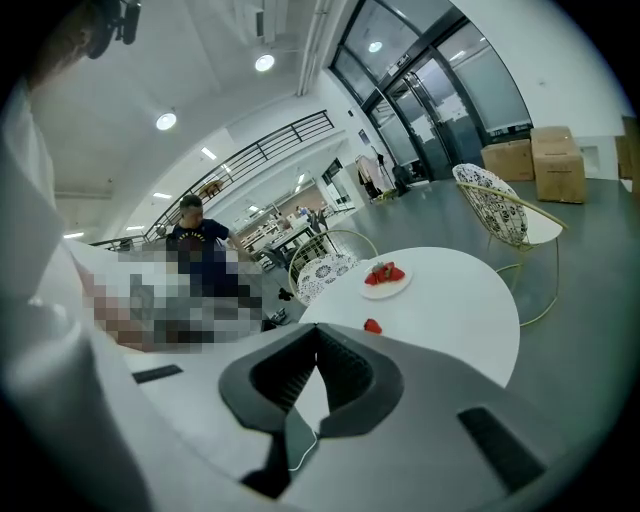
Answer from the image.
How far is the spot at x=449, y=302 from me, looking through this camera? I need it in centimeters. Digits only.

21.5

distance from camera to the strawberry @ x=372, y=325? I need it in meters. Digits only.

0.261

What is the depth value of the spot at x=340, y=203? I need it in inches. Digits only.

210.3

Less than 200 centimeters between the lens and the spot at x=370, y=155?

No

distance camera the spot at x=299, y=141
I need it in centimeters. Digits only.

408.3

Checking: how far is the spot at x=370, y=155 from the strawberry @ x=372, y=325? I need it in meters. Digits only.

4.963

